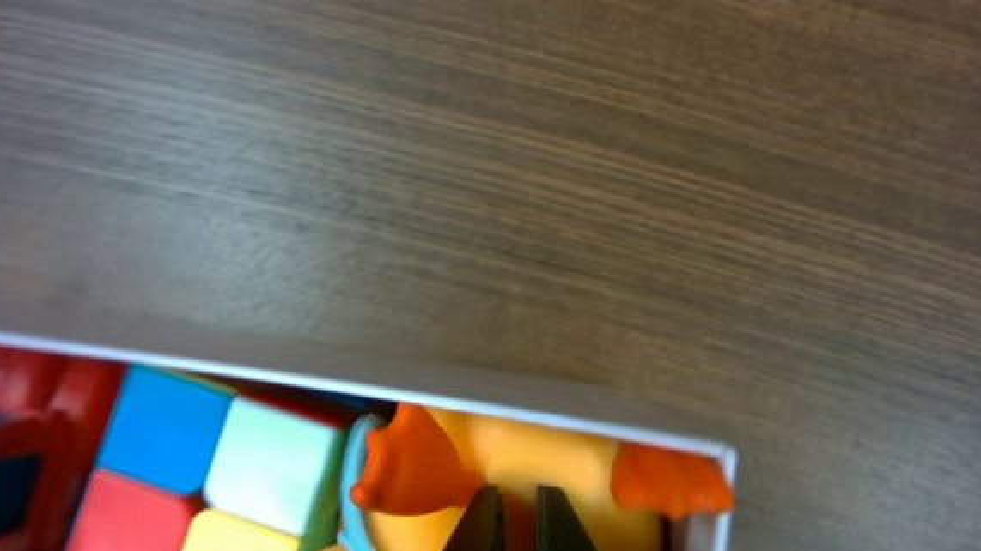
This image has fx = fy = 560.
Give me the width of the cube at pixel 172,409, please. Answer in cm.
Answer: Approximately 2.4 centimetres.
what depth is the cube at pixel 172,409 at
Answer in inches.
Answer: Approximately 4.8 inches.
